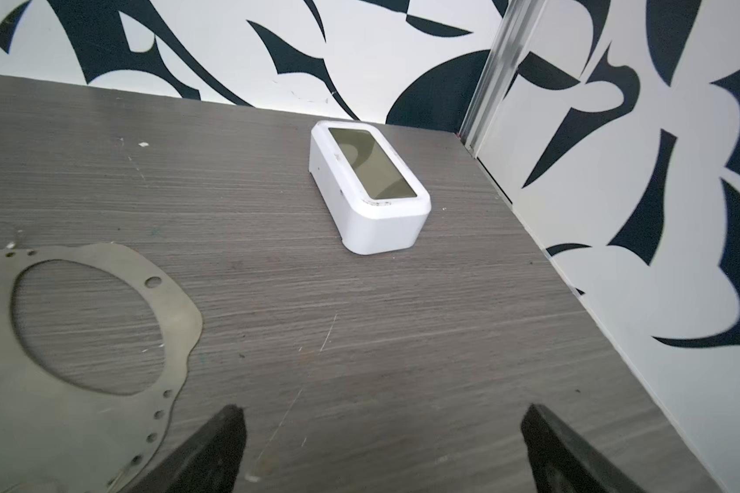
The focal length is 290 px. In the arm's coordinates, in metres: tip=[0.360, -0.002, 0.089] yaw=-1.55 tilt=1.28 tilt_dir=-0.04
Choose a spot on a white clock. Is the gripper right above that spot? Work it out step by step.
White clock: at (371, 186)
Spot straight below the gripper: (353, 481)
Error right in the picture ≈ -0.002 m
Error up in the picture ≈ 0.181 m
Picture right, in the arm's axes = (cos(yaw), sin(yaw)) = (cos(-1.55), sin(-1.55)) = (0.021, -1.000)
Picture up, in the arm's axes = (-sin(yaw), cos(yaw)) = (1.000, 0.021)
Move = error right × picture right + error up × picture up = -0.002 × (0.021, -1.000) + 0.181 × (1.000, 0.021) = (0.181, 0.006) m
Goal = tip + move = (0.360, -0.002) + (0.181, 0.006) = (0.541, 0.004) m
Length of the move = √(0.181² + 0.006²) = 0.181 m
Lined up (within 0.02 m)? 0.181 ≥ 0.02, so no
